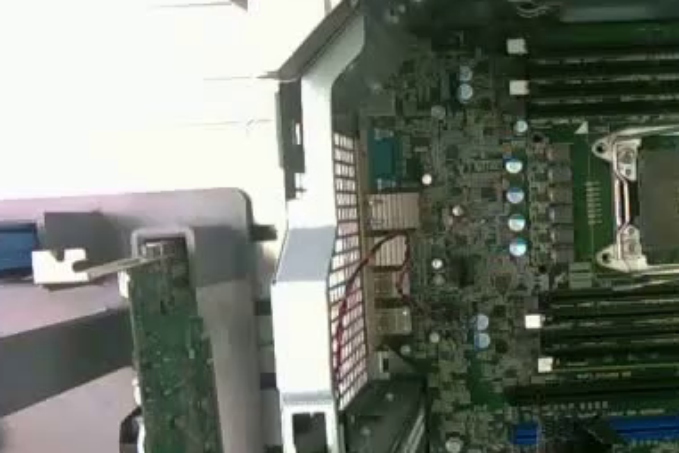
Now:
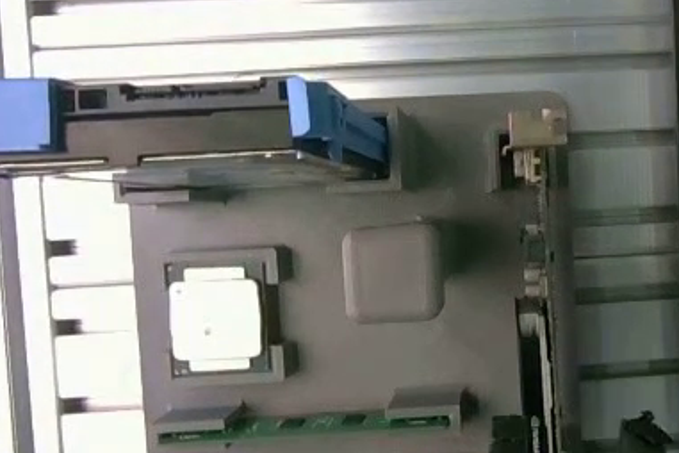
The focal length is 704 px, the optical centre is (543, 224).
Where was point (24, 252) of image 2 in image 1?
out of view
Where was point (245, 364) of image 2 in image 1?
out of view
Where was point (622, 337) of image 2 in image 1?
hidden
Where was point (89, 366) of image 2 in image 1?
out of view
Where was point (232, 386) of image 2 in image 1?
out of view
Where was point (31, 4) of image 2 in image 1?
out of view
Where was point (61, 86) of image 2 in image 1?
out of view
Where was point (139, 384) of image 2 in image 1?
out of view
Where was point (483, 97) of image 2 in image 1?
[167, 191]
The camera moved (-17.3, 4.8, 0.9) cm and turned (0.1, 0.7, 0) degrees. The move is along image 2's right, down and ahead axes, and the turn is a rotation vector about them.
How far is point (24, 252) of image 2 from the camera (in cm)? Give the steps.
In image 1: out of view, so can't triangulate
Depth ~ 34.1 cm
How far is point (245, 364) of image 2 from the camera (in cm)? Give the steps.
In image 1: out of view, so can't triangulate
Depth ~ 34.0 cm
